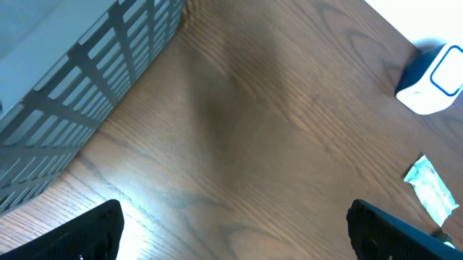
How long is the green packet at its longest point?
That's around 0.135 metres.
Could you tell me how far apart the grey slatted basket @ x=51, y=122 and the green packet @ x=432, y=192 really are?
Somewhere around 0.662 metres.
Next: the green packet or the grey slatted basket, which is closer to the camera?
The grey slatted basket is nearer.
